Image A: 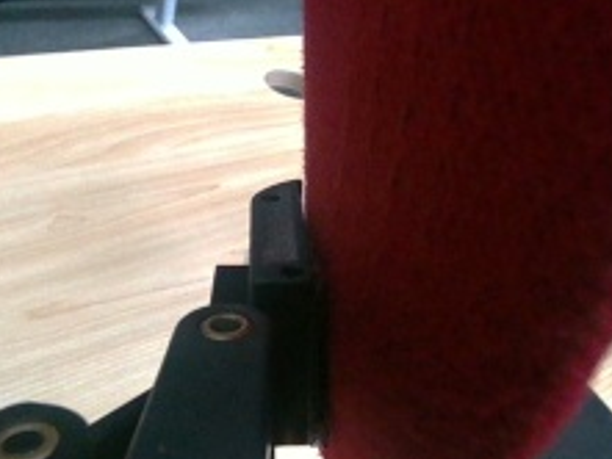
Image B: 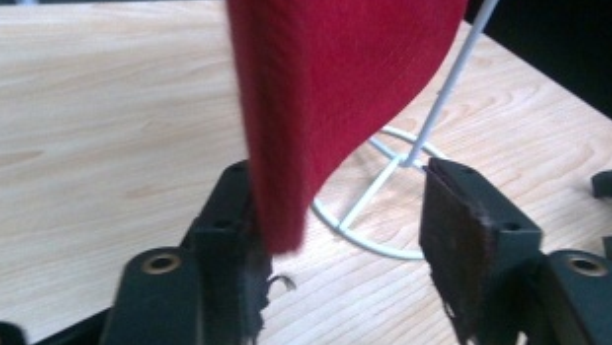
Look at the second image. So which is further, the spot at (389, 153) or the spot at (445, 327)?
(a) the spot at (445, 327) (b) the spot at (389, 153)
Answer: b
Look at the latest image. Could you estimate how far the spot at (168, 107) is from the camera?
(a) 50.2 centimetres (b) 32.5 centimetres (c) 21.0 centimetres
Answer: b
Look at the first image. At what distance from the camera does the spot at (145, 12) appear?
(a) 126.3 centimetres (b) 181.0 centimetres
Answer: b
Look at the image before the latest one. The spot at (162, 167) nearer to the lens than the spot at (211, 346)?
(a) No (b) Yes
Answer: a
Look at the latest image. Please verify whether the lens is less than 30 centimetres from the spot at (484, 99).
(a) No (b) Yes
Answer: a
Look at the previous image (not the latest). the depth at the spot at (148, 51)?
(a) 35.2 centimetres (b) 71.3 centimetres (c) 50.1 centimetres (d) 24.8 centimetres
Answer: c
